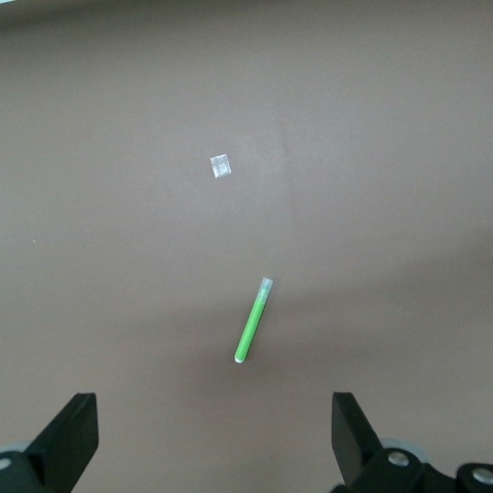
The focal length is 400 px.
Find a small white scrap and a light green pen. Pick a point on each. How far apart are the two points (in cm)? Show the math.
Small white scrap: pixel (222, 165), depth ~ 55.3 cm
Light green pen: pixel (253, 321), depth ~ 56.7 cm
Gap in the image plane ~ 22.3 cm
Depth gap = 56.7 - 55.3 = 1.4 cm
Distance = sqrt(gap in the image plane**2 + depth gap**2) = sqrt(22.3**2 + 1.4**2) = 22.3 cm
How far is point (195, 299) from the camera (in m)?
0.58
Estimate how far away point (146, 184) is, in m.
0.56
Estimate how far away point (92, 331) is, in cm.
59.0
